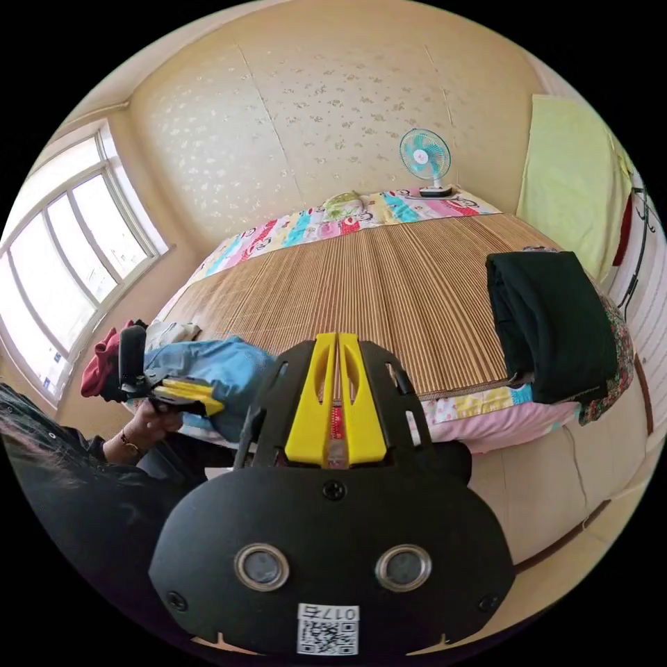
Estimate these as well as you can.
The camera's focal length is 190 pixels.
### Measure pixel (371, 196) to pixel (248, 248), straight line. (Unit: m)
0.99 m

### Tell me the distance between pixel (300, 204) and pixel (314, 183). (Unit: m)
0.22 m

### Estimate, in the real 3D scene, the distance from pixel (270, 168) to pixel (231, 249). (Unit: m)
0.76 m

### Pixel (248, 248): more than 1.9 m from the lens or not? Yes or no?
no

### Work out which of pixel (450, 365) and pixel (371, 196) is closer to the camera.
pixel (450, 365)

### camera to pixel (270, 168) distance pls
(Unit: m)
1.19 m

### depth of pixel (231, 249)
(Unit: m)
1.35 m

